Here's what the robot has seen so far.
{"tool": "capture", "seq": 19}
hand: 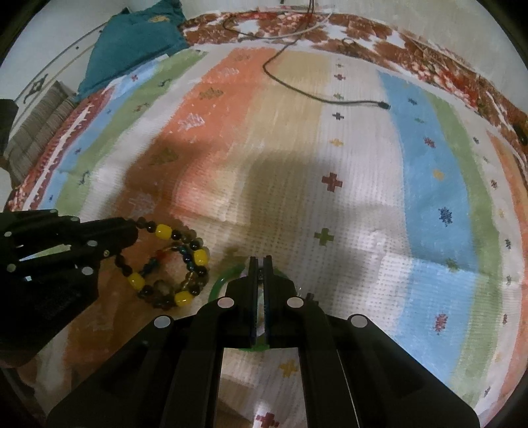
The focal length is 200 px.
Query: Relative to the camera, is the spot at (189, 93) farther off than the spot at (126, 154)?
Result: yes
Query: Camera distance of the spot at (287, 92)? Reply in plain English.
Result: Around 25.2 centimetres.
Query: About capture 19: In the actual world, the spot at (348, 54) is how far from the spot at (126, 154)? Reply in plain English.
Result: roughly 48.9 centimetres
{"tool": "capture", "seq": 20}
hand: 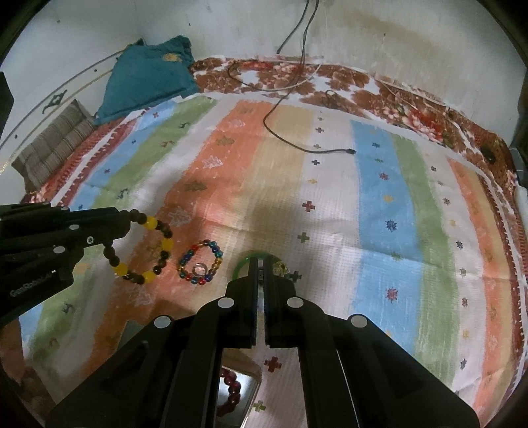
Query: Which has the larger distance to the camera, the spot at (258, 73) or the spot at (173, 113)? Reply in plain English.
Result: The more distant is the spot at (258, 73).
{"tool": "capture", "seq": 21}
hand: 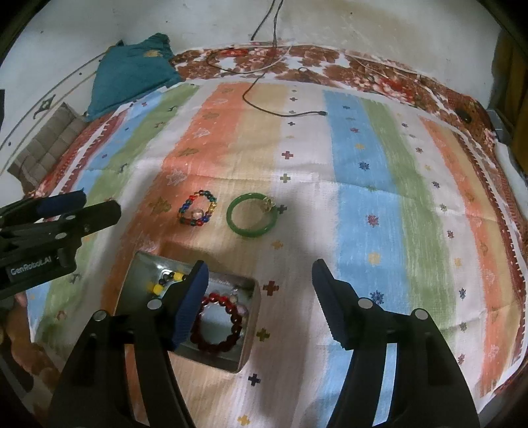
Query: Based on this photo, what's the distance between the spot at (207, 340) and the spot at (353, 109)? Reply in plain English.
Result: Close to 57.7 centimetres.
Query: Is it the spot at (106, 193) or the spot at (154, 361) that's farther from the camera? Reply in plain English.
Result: The spot at (106, 193), it's more distant.
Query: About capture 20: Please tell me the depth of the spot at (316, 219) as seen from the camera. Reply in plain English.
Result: Close to 29.0 centimetres.
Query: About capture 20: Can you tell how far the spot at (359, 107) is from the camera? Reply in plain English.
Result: Roughly 52.0 centimetres from the viewpoint.
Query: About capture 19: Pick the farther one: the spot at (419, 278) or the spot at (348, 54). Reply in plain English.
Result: The spot at (348, 54) sits farther back.
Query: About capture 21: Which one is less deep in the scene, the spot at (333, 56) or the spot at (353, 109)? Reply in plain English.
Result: The spot at (353, 109), by the look of it.
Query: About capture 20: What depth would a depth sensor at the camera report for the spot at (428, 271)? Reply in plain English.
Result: 23.2 centimetres from the camera.
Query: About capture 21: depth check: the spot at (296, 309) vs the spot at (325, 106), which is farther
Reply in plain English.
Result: That's the spot at (325, 106).
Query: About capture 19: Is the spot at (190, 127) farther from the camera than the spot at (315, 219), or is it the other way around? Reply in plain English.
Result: The spot at (190, 127) is more distant.
